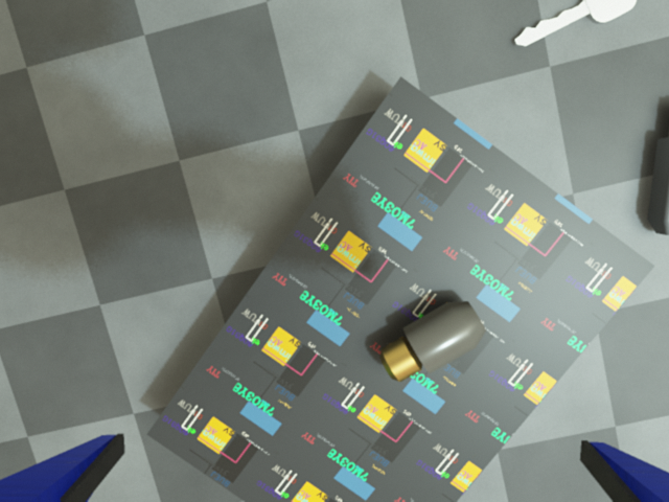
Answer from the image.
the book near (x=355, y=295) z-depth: 21.4 cm.
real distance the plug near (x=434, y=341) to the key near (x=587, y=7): 15.4 cm.
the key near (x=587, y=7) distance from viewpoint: 21.5 cm.
